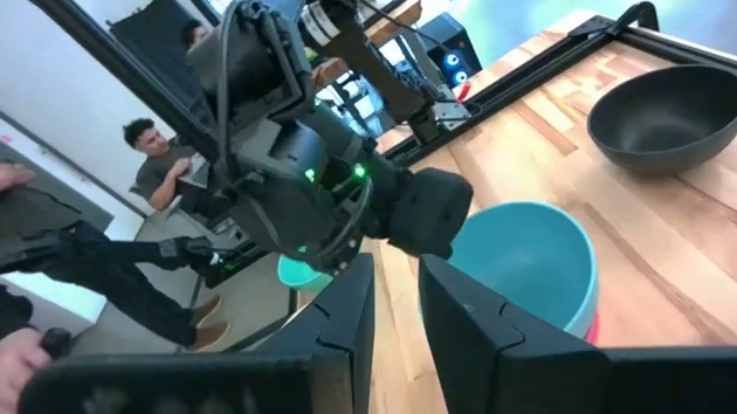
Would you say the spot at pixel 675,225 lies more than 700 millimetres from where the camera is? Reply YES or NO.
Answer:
NO
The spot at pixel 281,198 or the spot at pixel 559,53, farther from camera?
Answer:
the spot at pixel 559,53
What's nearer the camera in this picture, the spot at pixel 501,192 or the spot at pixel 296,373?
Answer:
the spot at pixel 296,373
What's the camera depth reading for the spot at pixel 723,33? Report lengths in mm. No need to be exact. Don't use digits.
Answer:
one thousand six hundred twenty-three millimetres
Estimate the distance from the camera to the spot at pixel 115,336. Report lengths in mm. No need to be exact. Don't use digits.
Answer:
three thousand one hundred ninety-four millimetres
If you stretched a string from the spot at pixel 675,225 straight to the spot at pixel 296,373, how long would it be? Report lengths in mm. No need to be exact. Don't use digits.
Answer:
five hundred fourteen millimetres
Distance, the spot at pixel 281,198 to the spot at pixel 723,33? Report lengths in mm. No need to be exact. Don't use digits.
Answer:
two thousand two hundred thirty-eight millimetres
